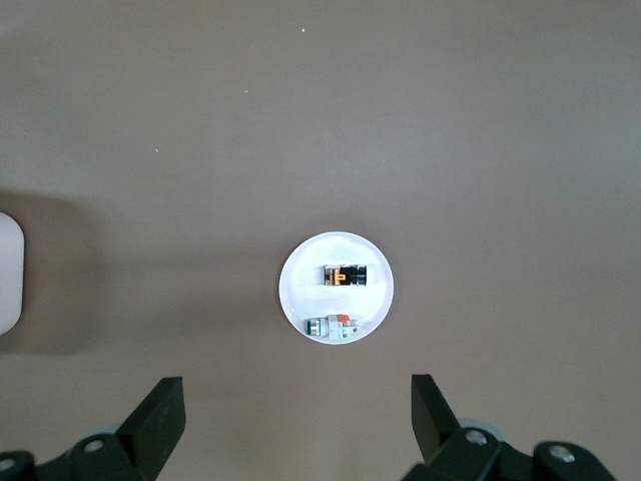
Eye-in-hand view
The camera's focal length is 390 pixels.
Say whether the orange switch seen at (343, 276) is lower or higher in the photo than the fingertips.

Higher

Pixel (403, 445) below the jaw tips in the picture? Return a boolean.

True

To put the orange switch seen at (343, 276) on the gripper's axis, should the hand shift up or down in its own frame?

Down

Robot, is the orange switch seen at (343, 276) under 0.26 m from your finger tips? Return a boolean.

False

